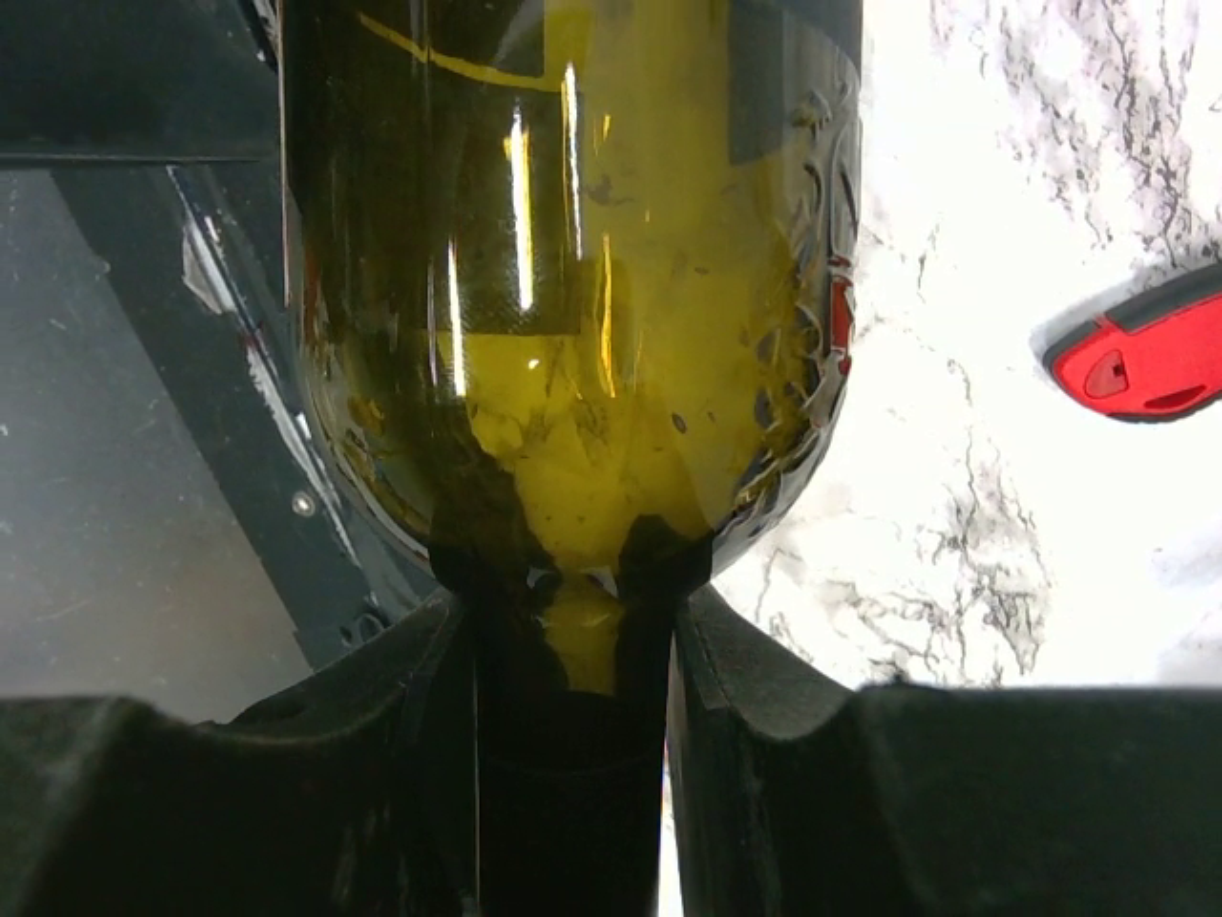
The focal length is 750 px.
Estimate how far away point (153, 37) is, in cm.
11.7
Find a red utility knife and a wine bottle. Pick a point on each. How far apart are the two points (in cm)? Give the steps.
Red utility knife: pixel (1142, 362), depth ≈ 22.3 cm
Wine bottle: pixel (569, 214), depth ≈ 7.3 cm
Offset across the image ≈ 16.3 cm
Depth offset = 22.3 − 7.3 = 15.0 cm
Total distance = √(offset across the image² + depth offset²) = √(16.3² + 15.0²) = 22.2 cm
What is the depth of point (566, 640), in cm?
9.3
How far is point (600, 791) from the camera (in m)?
0.101
